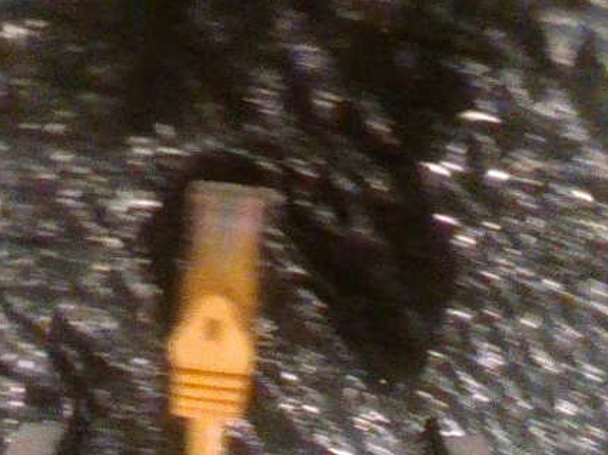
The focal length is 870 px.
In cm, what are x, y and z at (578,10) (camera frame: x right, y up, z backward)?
(3.7, 2.9, -12.1)

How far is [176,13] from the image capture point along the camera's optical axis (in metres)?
0.118

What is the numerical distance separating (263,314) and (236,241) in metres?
0.017

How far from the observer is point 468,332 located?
0.493 feet

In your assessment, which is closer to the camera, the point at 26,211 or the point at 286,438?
the point at 26,211

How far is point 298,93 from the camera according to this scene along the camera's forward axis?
0.411 feet

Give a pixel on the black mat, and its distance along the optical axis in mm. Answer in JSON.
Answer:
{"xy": [534, 191], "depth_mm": 136}

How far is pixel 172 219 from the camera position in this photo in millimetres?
134

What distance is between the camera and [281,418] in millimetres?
157

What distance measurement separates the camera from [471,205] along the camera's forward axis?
13.7cm

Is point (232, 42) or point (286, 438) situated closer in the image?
point (232, 42)

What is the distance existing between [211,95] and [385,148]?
0.089ft

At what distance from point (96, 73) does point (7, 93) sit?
13 millimetres

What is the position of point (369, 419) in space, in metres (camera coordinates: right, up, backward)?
(0.012, -0.035, -0.159)

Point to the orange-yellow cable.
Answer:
[213, 334]

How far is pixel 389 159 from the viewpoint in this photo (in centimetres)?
13.2

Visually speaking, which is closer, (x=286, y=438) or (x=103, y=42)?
(x=103, y=42)

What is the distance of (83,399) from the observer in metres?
0.151

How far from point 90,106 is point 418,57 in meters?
0.047
